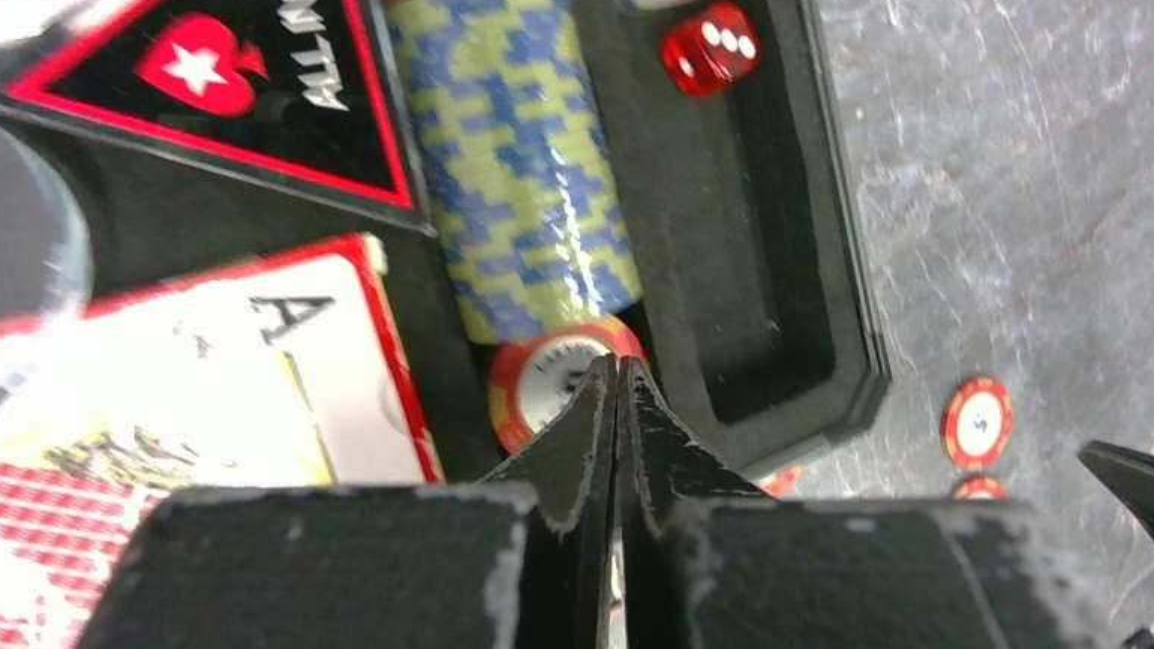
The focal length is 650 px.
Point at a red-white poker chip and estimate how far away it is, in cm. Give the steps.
Location: (974, 417)
Edge pixels: (957, 464), (998, 382)
Size in the image = sqrt((998 - 957)^2 + (464 - 382)^2) = 92 px
Physical size: about 4.0 cm
Distance from the camera = focal length * physical size / size in the image = 650 * 4.0 / 92 = 28.3 cm
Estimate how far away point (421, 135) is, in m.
0.12
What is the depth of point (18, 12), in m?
0.10
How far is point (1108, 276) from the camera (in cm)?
30.5
